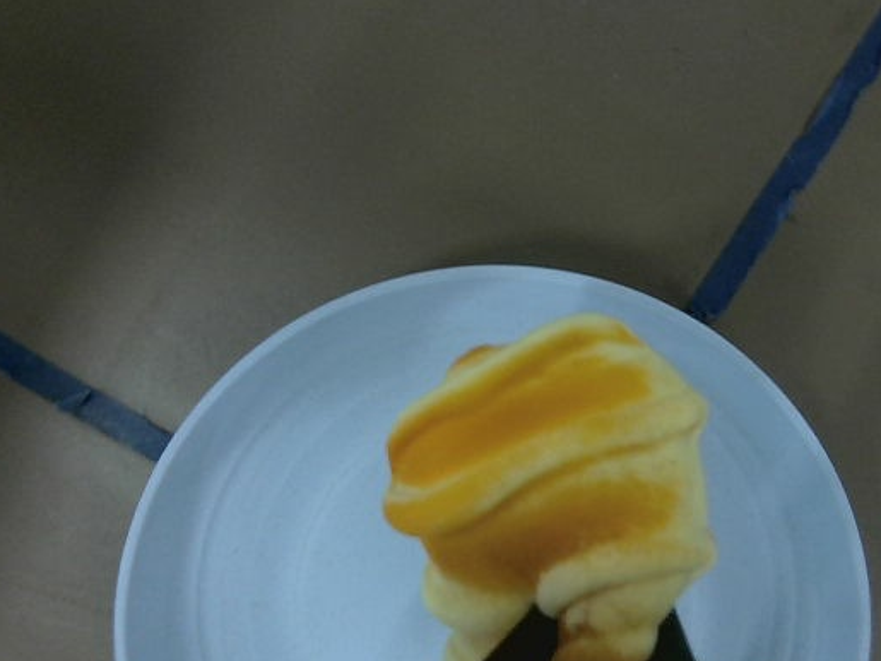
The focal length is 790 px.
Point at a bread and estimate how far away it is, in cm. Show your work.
Position in the image: (549, 492)
Edges: (424, 545), (708, 531)
Apparent span = sqrt((708 - 424)^2 + (545 - 531)^2) = 284 px
Physical span ≈ 4.9 cm
Distance from the camera = focal length * physical span / apparent span = 790 * 4.9 / 284 = 13.6 cm
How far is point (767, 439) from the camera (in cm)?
21.6
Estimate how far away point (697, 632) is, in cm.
23.3
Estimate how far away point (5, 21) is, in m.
0.218
